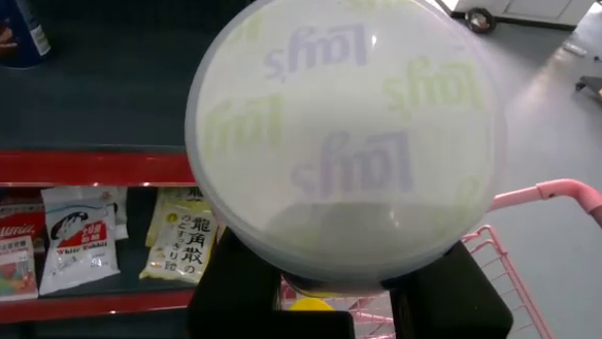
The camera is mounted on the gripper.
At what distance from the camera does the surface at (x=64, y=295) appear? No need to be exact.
~650 mm
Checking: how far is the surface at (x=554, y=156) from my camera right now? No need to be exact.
~2056 mm
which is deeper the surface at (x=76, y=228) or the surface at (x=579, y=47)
The surface at (x=579, y=47)
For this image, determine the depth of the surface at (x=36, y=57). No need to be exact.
~443 mm
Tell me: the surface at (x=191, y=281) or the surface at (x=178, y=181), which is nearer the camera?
The surface at (x=178, y=181)
